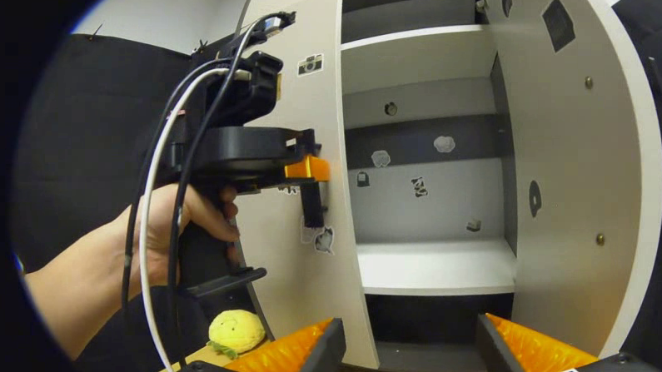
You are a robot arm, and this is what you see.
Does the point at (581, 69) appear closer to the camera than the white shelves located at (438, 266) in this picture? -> Yes.
